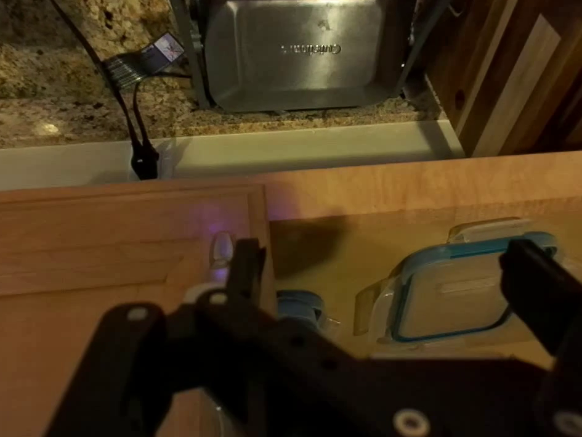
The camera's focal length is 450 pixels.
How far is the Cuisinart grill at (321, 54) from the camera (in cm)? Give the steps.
True size ~ 32.3 cm
Opposite edges: (186, 54), (417, 54)
Apparent size = 417 - 186 = 231 px
Depth = focal length * true size / apparent size = 450 * 32.3 / 231 = 62.9 cm
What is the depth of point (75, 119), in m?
0.756
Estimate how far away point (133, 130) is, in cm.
64.1
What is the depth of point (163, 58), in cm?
65.2
